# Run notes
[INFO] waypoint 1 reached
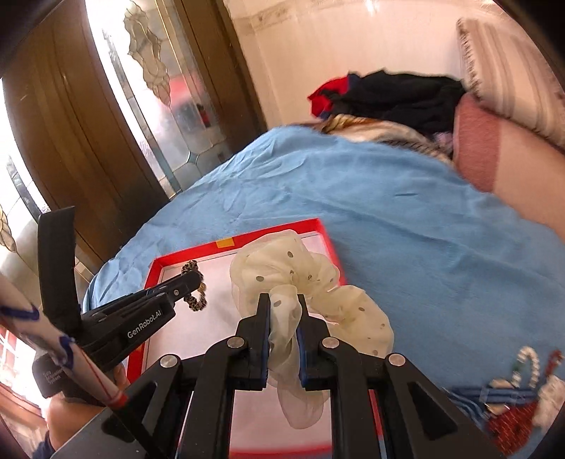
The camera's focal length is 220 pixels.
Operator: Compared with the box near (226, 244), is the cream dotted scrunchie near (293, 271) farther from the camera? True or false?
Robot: false
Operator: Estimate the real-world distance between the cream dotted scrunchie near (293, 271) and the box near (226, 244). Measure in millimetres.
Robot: 189 millimeters
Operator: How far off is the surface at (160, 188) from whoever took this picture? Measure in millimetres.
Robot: 754 millimeters
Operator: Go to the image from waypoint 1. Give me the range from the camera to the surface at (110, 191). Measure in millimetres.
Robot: 601 millimeters
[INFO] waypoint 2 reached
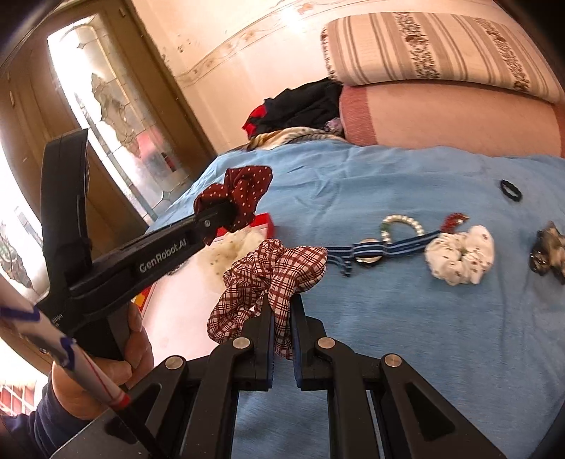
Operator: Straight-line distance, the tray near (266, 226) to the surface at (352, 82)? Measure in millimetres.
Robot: 465 millimeters
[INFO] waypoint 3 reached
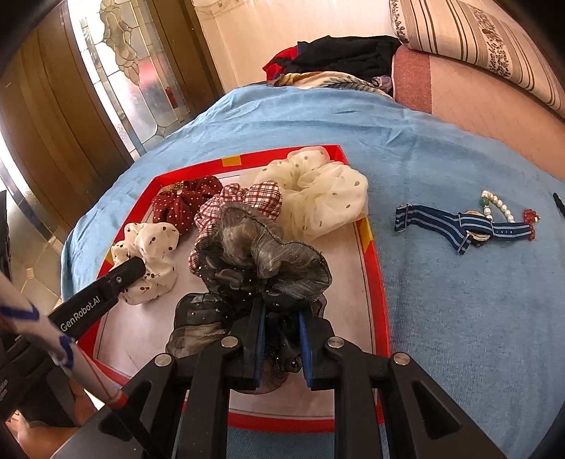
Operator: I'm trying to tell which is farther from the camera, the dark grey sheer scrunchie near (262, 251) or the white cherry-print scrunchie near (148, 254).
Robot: the white cherry-print scrunchie
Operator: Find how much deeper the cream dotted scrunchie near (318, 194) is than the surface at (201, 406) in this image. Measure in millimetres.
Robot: 119 millimeters
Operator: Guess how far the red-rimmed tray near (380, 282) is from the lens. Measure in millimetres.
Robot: 118 millimeters
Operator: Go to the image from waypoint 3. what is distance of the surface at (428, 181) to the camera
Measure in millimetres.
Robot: 205 millimeters
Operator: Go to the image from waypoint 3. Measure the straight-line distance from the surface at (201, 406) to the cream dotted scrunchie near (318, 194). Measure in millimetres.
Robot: 155 millimeters
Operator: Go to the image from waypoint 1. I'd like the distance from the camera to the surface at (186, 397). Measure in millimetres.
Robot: 61 millimeters
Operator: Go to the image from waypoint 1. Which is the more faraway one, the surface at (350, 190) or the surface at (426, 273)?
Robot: the surface at (350, 190)
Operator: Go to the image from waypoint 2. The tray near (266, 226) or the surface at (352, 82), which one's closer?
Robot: the tray near (266, 226)
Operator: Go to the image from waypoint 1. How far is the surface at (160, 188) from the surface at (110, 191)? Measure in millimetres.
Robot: 215 millimeters
